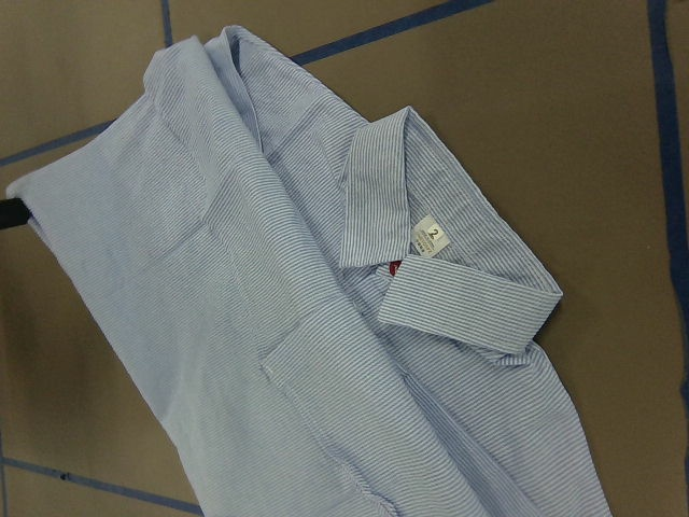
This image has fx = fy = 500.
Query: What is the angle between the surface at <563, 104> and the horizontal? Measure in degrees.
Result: 0
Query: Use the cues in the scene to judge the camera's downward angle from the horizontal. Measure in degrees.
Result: 60
